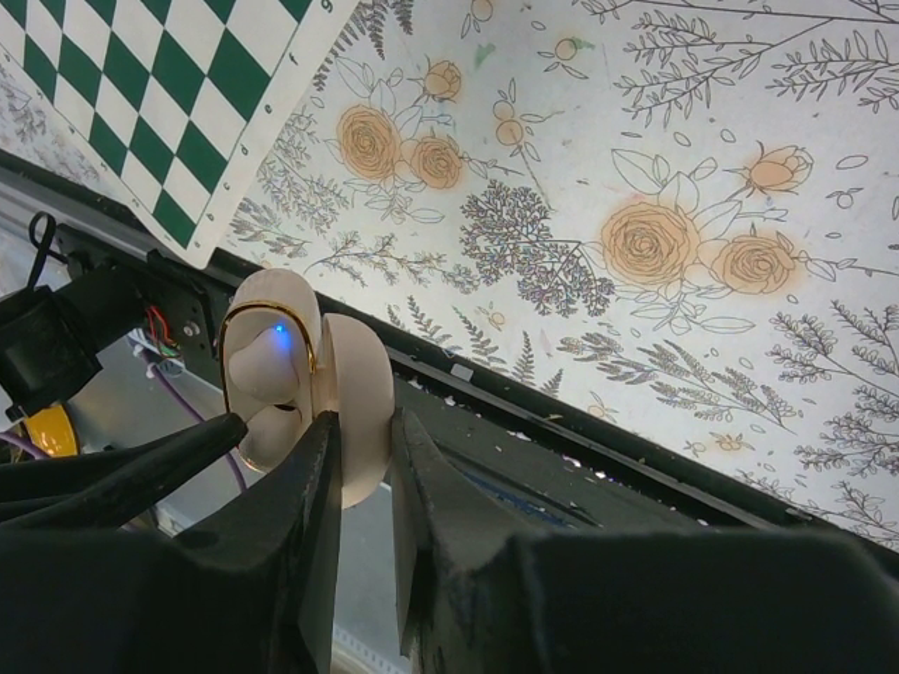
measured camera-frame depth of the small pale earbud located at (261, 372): 14.3cm.
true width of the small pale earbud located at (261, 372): 1.6cm.
